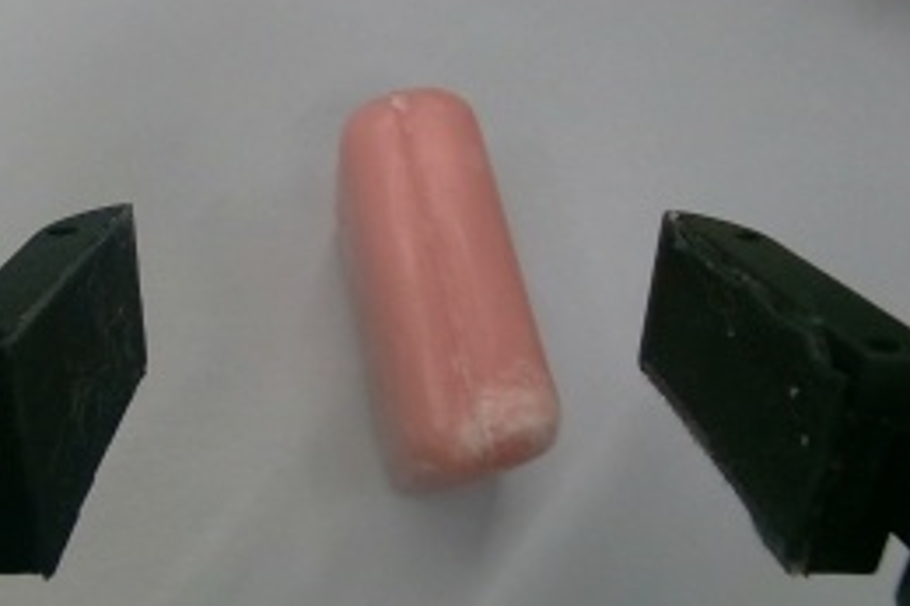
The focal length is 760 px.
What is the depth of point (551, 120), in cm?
21.4
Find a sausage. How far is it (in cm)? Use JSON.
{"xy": [446, 288], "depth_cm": 14.0}
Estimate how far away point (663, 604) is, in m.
0.171
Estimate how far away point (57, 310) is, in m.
0.083
